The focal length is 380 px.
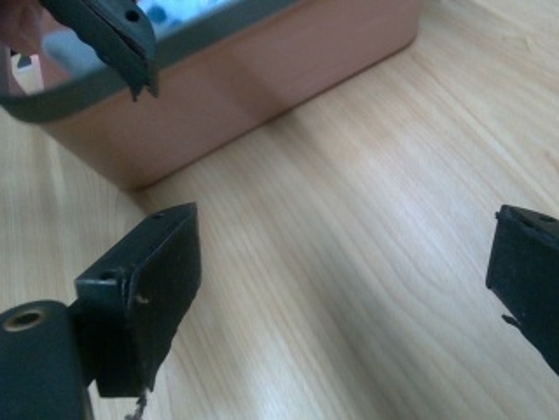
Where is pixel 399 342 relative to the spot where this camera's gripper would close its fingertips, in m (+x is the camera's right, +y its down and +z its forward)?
(0.037, 0.053, 0.057)

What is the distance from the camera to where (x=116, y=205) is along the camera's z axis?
256mm

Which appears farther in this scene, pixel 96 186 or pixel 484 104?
pixel 96 186

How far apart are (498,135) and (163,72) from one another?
0.19 metres

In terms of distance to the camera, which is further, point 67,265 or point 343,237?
point 67,265

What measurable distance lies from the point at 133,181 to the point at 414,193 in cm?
17.3

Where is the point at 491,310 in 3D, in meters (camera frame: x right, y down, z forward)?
(0.096, 0.045, 0.164)

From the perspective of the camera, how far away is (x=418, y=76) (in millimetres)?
251

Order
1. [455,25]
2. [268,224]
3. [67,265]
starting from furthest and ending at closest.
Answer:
[455,25] → [67,265] → [268,224]

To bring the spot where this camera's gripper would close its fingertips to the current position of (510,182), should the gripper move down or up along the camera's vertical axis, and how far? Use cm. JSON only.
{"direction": "up", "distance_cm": 2.1}

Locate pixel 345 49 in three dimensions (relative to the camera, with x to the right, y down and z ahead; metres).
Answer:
(0.042, -0.103, 0.241)

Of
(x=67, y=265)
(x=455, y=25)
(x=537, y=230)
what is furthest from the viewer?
(x=455, y=25)

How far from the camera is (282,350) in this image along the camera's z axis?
180 mm

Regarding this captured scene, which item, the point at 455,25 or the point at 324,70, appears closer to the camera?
the point at 324,70

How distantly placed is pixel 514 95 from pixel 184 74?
7.71 inches

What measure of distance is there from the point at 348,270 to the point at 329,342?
1.45 inches

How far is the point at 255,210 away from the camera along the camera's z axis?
22.6cm

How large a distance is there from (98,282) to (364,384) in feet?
0.45

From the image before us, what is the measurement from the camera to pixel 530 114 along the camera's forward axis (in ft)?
0.70

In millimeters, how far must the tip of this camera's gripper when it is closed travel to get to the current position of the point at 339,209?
103

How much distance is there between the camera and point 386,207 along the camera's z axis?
0.20 meters

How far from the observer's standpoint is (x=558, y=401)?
0.14 m

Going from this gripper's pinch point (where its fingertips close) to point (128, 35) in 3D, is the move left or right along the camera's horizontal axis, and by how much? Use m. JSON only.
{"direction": "left", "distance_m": 0.054}

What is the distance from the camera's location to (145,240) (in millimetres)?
75

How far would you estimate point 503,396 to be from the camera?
14.7cm

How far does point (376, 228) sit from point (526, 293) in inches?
4.84

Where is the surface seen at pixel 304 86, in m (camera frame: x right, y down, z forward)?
(0.017, -0.082, 0.251)
